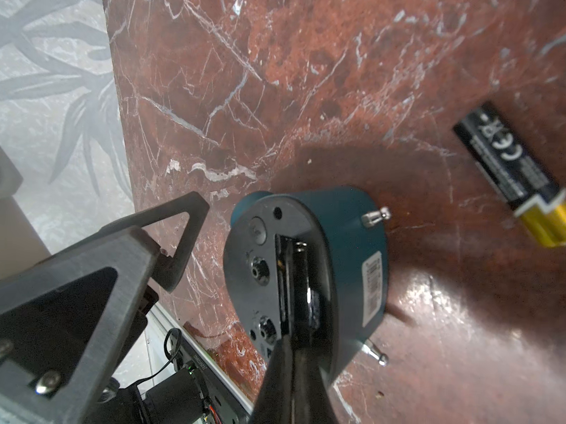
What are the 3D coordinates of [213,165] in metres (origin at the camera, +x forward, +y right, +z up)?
(0.237, -0.068, 0.042)

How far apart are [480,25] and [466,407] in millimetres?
151

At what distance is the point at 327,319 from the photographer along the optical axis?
0.302 ft

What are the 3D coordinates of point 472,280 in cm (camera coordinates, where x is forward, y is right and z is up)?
(9.9, 8.1, -2.7)

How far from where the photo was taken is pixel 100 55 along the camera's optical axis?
18.35 inches

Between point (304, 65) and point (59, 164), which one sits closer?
point (304, 65)

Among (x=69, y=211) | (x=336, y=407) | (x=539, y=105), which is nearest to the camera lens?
(x=539, y=105)

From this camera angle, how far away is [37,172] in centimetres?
43.0

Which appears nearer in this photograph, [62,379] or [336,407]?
[62,379]

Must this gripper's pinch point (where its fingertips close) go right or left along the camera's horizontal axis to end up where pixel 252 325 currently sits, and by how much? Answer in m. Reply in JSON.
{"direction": "left", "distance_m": 0.020}

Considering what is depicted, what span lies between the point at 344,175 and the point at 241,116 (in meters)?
0.103

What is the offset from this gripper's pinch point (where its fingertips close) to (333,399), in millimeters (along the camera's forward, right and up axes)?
(74, 33, -74)

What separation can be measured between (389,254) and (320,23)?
0.123 meters

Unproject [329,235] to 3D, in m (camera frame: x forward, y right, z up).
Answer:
(0.091, 0.018, -0.008)

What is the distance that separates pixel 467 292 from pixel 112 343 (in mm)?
152

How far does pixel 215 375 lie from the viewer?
31.3 cm

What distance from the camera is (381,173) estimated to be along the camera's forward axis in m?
0.120

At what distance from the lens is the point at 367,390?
146mm

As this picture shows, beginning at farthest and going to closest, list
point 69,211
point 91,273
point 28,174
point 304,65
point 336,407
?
point 69,211
point 28,174
point 336,407
point 304,65
point 91,273

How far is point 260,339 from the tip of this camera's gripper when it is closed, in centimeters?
3.2

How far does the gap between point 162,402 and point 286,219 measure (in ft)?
1.097

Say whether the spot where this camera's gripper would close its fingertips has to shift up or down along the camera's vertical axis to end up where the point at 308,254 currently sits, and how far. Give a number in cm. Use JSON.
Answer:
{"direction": "up", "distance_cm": 3.6}

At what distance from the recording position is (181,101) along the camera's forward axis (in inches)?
10.31

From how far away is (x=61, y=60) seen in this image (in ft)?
1.417

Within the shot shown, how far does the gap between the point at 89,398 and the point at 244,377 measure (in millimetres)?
192

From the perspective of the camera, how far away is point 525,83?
7.9 cm

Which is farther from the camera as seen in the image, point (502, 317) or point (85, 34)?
point (85, 34)
